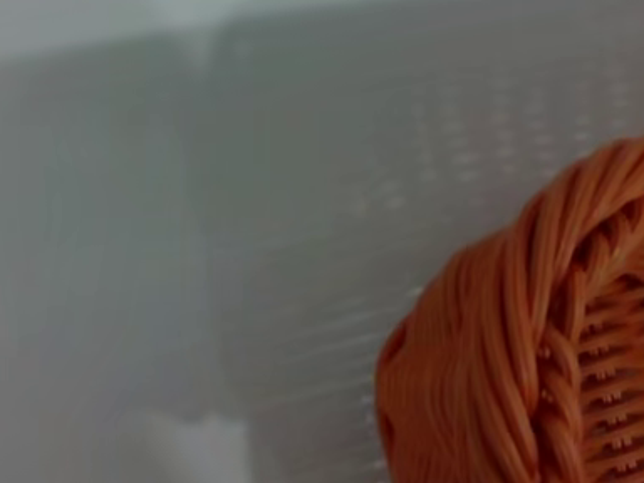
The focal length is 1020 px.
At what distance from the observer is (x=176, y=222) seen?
0.835 feet

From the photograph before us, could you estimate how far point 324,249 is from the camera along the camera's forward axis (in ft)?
0.871

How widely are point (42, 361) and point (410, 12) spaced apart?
131mm

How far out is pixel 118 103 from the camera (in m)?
0.250

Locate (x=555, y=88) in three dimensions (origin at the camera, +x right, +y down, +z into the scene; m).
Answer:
(0.063, -0.042, 0.283)

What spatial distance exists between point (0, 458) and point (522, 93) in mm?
164

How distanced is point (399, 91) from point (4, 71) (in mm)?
102

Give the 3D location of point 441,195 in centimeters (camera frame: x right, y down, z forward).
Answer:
(3.2, -1.2, 27.4)

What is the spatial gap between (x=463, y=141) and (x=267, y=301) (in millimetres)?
68

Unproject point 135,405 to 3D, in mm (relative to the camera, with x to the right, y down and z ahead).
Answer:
(-46, 40, 252)

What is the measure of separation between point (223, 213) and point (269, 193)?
1.3cm

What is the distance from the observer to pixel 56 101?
0.245 metres

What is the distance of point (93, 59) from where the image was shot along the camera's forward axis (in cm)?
24.8

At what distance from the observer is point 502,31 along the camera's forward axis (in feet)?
0.915

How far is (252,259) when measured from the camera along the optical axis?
260 mm

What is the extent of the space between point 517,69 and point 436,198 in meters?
0.042

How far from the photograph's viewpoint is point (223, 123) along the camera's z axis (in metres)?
0.258

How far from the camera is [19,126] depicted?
242 millimetres
